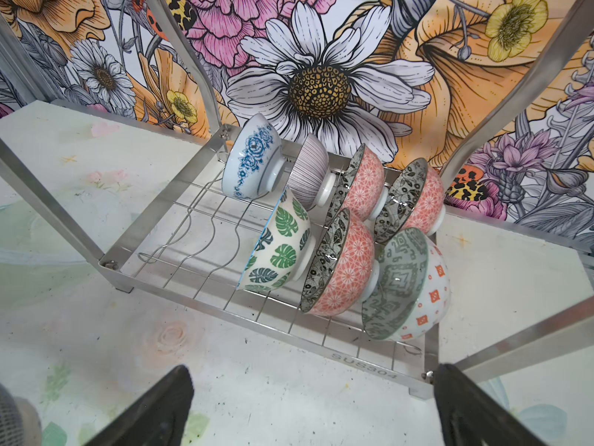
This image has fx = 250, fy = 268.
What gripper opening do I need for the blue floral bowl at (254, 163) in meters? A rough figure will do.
0.07 m
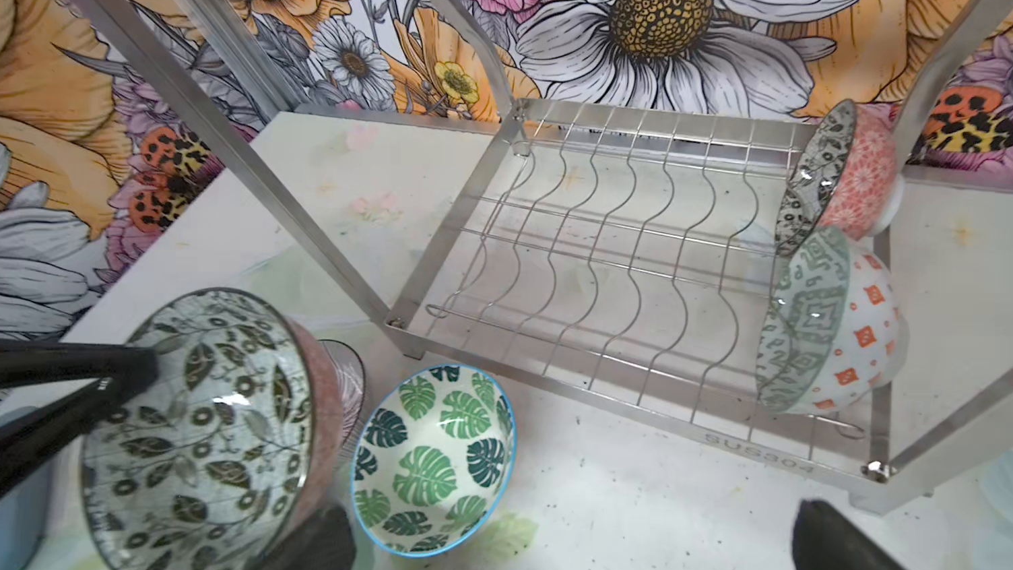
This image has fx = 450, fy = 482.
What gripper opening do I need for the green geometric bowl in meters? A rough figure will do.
0.11 m
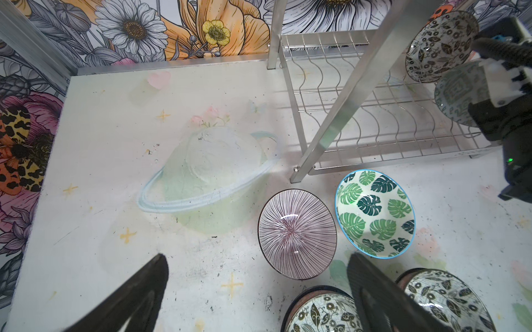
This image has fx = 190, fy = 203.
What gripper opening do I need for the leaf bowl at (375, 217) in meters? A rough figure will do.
0.11 m
